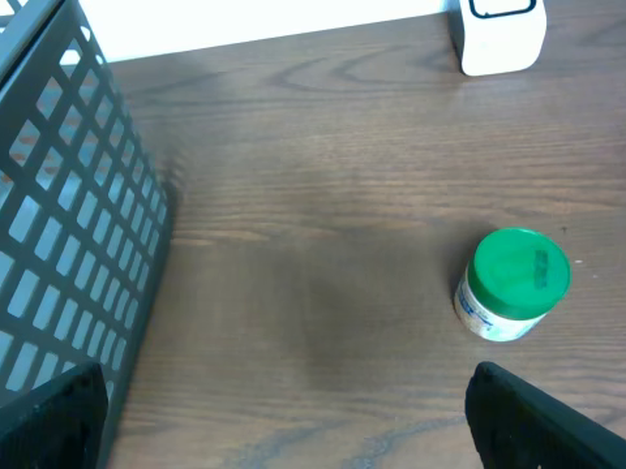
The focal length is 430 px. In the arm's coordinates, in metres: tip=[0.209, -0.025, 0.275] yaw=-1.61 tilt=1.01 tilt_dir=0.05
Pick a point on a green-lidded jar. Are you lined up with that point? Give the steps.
Green-lidded jar: at (513, 287)
Going straight down, the gripper lands at: (333, 462)
Gap right in the picture ≈ 0.136 m
Gap up in the picture ≈ 0.103 m
Picture right, in the arm's axes = (cos(yaw), sin(yaw)) = (cos(-1.61), sin(-1.61)) = (-0.039, -0.999)
Picture up, in the arm's axes = (-sin(yaw), cos(yaw)) = (0.999, -0.039)
Move = gap right × picture right + gap up × picture up = 0.136 × (-0.039, -0.999) + 0.103 × (0.999, -0.039) = (0.098, -0.140) m
Target = tip + move = (0.209, -0.025) + (0.098, -0.140) = (0.307, -0.165) m
Length of the move = √(0.098² + (-0.140)²) = 0.171 m
Lined up (within 0.02 m)? 0.171 ≥ 0.02, so no
